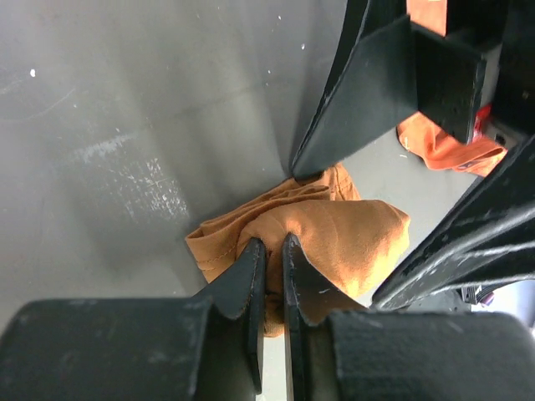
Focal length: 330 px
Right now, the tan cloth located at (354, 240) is 3.7 centimetres from the gripper tips.
